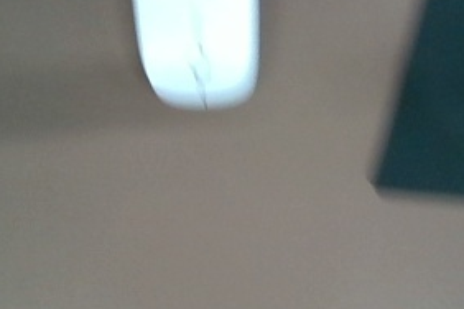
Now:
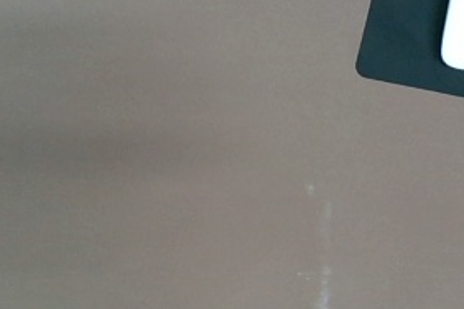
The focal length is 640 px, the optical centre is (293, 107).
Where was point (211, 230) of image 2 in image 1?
out of view
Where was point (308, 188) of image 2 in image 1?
out of view
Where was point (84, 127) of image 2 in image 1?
out of view
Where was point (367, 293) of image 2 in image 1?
out of view
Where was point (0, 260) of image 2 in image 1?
out of view
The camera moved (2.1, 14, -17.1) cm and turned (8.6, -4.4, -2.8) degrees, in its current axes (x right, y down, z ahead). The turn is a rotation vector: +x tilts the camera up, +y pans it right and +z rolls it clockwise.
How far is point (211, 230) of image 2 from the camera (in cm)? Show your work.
In image 1: out of view, so can't triangulate
Estimated depth ≈ 59.1 cm
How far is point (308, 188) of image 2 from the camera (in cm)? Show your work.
In image 1: out of view, so can't triangulate
Estimated depth ≈ 58.3 cm
